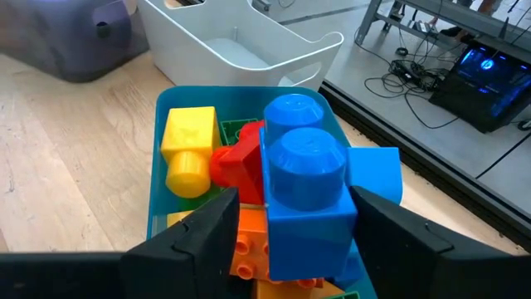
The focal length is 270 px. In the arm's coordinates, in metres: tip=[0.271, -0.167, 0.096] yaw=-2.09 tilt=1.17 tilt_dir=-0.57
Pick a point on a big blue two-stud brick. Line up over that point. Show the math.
Big blue two-stud brick: at (303, 195)
Where the gripper would land: (292, 196)
Gap right in the picture ~ -0.001 m
Gap up in the picture ~ -0.014 m
Picture right, in the arm's axes = (cos(yaw), sin(yaw)) = (cos(-2.09), sin(-2.09)) = (-0.496, -0.868)
Picture up, in the arm's axes = (-sin(yaw), cos(yaw)) = (0.868, -0.496)
Move = gap right * picture right + gap up * picture up = -0.001 * (-0.496, -0.868) + (-0.014) * (0.868, -0.496) = (-0.012, 0.008) m
Target = tip + move = (0.271, -0.167) + (-0.012, 0.008) = (0.259, -0.159) m
Length of the move = sqrt((-0.012)**2 + 0.008**2) = 0.014 m
Already lined up (within 0.02 m)? 0.014 < 0.02, so yes
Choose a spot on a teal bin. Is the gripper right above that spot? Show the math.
Teal bin: at (155, 218)
Where the gripper would land: (292, 196)
Gap right in the picture ~ -0.063 m
Gap up in the picture ~ 0.009 m (as if seen from straight overhead; perspective puts the point's pixel below the landing spot)
Picture right, in the arm's axes = (cos(yaw), sin(yaw)) = (cos(-2.09), sin(-2.09)) = (-0.496, -0.868)
Picture up, in the arm's axes = (-sin(yaw), cos(yaw)) = (0.868, -0.496)
Move = gap right * picture right + gap up * picture up = -0.063 * (-0.496, -0.868) + 0.009 * (0.868, -0.496) = (0.039, 0.050) m
Target = tip + move = (0.271, -0.167) + (0.039, 0.050) = (0.310, -0.117) m
Length of the move = sqrt(0.039**2 + 0.050**2) = 0.063 m
Lined up (within 0.02 m)? 0.063 >= 0.02, so no
